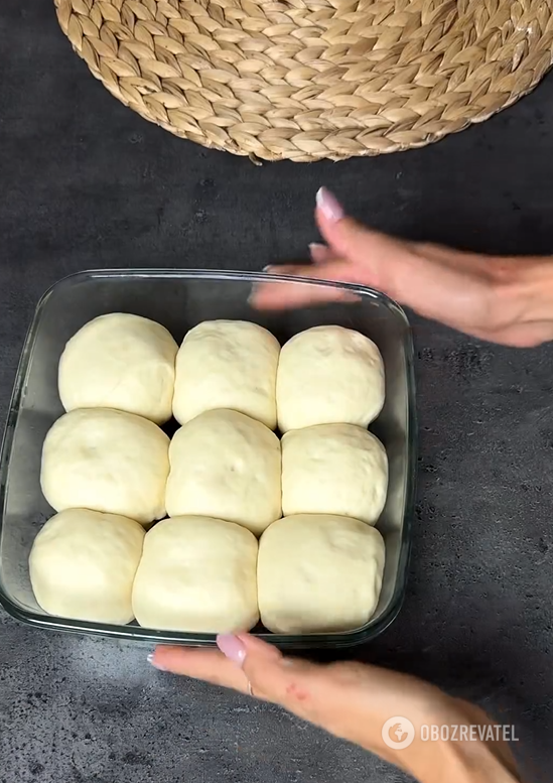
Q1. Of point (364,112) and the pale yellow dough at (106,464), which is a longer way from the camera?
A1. That's point (364,112).

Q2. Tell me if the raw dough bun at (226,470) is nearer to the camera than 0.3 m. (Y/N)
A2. N

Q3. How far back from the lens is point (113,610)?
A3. 0.678 m.

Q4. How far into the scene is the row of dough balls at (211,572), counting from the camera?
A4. Around 0.667 m.

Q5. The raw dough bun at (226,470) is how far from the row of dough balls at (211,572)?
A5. That's roughly 0.063 m.

